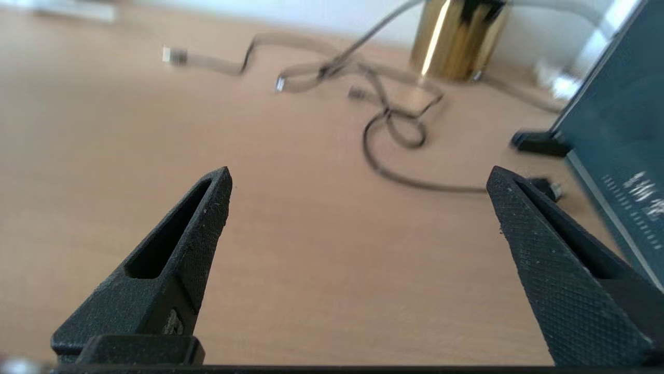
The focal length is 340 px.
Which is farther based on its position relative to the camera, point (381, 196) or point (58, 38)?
point (58, 38)

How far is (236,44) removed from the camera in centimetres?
50.0

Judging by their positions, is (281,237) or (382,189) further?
(382,189)

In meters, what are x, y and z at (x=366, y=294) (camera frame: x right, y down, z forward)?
(0.023, 0.074, 0.237)

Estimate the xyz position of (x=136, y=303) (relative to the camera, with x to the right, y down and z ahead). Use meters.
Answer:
(-0.040, 0.023, 0.067)

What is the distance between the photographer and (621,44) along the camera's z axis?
0.337 m

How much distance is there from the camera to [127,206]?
26.5 cm

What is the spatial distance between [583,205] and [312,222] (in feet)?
0.926

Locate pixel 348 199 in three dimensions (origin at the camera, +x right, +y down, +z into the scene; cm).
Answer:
(1.3, 0.9, 30.2)

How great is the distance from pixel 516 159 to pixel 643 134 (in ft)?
0.358

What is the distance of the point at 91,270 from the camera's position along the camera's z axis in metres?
0.223

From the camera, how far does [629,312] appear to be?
6.5 cm

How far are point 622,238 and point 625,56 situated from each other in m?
0.179

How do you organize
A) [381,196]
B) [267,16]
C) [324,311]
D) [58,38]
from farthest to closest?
[267,16] → [58,38] → [381,196] → [324,311]

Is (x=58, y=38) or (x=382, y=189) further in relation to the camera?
(x=58, y=38)

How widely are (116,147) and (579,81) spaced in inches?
24.16

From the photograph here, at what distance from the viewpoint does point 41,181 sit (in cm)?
27.2

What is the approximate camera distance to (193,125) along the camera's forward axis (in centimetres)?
34.9

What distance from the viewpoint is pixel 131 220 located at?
25.6 centimetres

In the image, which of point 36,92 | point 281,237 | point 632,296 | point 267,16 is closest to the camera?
point 632,296

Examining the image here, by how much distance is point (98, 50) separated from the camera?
436mm

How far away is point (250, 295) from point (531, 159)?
1.125 feet

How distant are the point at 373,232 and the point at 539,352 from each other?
0.139 metres
